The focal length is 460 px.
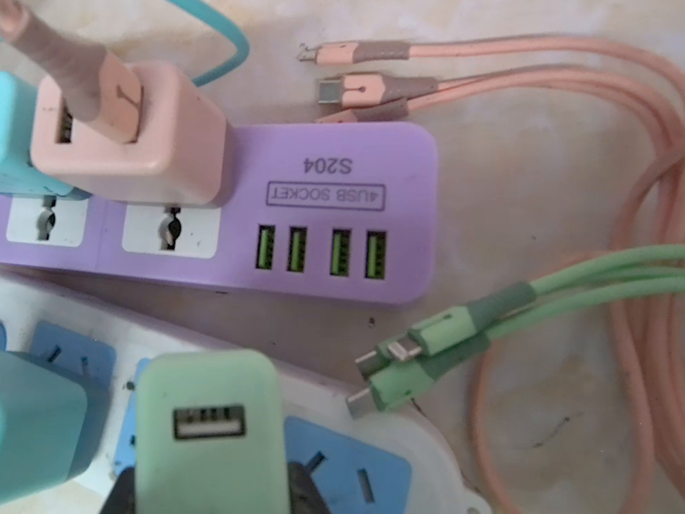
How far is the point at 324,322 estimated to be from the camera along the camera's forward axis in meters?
0.164

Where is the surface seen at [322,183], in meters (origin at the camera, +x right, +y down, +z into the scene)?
(-0.007, -0.020, 0.138)

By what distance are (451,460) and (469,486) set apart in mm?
29

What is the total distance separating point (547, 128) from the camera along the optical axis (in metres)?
0.168

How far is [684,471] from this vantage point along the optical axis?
0.154 meters

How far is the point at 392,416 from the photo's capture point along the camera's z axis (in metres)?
0.132

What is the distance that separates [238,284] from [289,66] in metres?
0.088

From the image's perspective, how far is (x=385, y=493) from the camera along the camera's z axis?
129 millimetres

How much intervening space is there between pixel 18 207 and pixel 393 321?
13.8 centimetres

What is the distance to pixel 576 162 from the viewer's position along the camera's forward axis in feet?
0.545

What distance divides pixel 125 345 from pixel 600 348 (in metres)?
0.140

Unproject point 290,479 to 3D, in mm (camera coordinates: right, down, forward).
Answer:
(-11, 39, 91)

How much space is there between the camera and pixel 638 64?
16.8 cm

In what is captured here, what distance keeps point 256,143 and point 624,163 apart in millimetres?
110

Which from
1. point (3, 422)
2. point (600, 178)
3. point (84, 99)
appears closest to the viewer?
point (84, 99)

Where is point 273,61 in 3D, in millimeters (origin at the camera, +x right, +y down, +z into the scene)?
(-27, -72, 178)

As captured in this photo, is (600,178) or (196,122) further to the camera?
(600,178)

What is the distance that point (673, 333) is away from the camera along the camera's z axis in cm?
15.6

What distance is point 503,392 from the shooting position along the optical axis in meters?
0.159

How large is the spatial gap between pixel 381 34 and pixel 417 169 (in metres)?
0.067

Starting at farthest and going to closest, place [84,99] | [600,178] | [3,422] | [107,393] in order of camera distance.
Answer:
[600,178] → [107,393] → [3,422] → [84,99]

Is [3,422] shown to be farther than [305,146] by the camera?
No
